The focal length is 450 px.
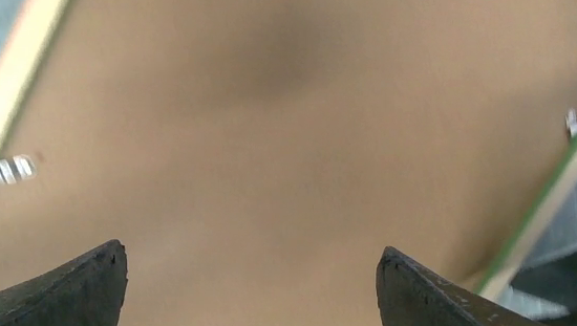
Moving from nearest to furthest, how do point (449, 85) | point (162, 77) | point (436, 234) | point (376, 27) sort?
point (162, 77)
point (376, 27)
point (449, 85)
point (436, 234)

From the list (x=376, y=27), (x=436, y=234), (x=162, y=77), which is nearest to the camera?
(x=162, y=77)

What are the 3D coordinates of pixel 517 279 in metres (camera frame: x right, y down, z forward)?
(0.165, 0.084, 0.325)

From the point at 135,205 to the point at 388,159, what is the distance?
0.157 meters

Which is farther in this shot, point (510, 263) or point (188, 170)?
point (510, 263)

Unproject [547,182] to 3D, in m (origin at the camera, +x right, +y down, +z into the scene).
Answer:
(0.184, 0.015, 0.327)

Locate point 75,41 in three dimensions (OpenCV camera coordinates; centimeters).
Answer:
(-10.5, -6.0, 22.3)

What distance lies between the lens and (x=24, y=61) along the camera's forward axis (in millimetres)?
218

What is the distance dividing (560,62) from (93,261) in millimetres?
313

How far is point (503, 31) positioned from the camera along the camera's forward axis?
0.291 metres

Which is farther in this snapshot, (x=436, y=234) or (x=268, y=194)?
(x=436, y=234)

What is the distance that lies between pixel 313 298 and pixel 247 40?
0.169 meters

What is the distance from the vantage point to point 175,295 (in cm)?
27.3

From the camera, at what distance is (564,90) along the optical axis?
1.032ft

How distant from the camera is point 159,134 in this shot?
0.248 meters

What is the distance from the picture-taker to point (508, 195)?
321 mm

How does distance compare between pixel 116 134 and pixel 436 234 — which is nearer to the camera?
pixel 116 134

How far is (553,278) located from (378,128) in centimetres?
16.1

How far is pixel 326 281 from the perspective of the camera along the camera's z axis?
0.299m

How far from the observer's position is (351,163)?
0.284 m

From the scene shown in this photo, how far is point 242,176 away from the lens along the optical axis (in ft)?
0.877

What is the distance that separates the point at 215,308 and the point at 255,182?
86 mm

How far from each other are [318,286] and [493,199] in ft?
0.449
